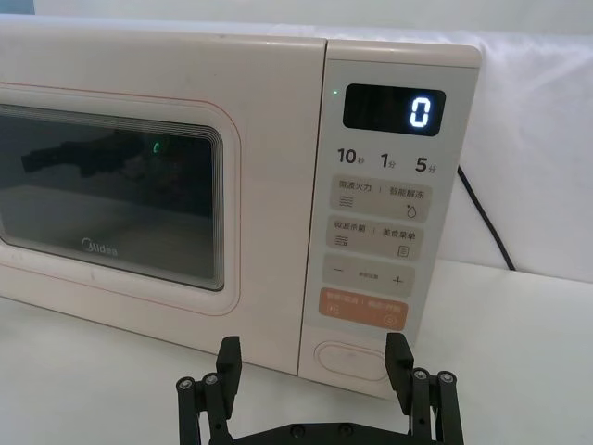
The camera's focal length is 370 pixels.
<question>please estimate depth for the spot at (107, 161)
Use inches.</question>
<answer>10.7</answer>
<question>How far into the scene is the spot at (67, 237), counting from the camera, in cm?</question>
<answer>31.1</answer>
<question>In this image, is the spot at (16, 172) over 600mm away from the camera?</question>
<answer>No</answer>
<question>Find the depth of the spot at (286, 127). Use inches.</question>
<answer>8.6</answer>
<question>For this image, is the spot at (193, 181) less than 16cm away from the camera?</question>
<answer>No</answer>
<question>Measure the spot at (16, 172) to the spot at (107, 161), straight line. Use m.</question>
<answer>0.097</answer>
